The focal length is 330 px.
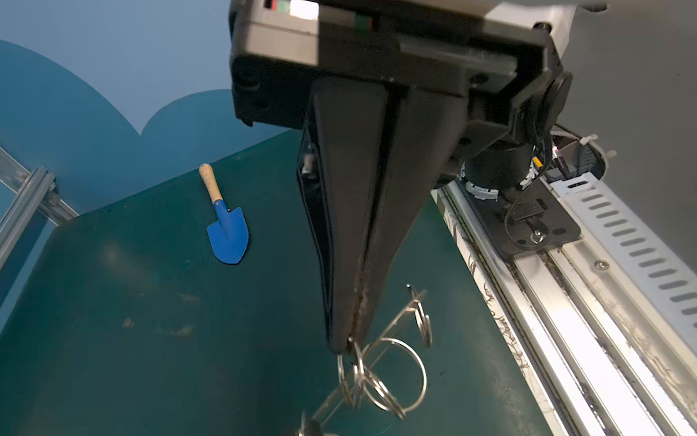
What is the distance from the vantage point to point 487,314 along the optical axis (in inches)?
12.44

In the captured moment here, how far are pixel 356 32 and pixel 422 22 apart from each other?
0.065 feet

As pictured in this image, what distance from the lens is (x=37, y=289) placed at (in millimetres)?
497

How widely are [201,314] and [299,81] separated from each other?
1.183 ft

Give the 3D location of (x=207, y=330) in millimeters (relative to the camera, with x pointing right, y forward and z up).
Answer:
(-172, 368, -128)

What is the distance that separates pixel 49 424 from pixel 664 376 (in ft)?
2.001

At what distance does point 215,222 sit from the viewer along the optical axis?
1.564 feet

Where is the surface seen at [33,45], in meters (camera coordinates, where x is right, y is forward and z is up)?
(-0.468, 0.449, 0.241)

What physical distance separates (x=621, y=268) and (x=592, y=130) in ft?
0.575

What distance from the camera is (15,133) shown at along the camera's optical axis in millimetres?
507

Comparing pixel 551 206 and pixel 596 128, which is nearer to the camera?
pixel 551 206

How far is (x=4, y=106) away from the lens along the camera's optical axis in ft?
1.572

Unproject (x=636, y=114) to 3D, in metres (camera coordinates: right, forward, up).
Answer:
(0.311, 0.430, 0.103)

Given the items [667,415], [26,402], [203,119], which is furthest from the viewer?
[203,119]

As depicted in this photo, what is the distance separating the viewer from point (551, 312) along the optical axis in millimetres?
307

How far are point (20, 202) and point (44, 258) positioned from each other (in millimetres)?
107

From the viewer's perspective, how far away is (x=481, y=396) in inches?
10.79

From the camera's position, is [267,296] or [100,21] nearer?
[267,296]

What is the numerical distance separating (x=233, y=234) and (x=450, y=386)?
32.1 centimetres

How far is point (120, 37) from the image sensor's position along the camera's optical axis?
18.75 inches

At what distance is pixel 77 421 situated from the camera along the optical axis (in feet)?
1.072

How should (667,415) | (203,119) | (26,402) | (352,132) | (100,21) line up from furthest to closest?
(203,119), (100,21), (26,402), (667,415), (352,132)

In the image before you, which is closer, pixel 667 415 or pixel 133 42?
pixel 667 415
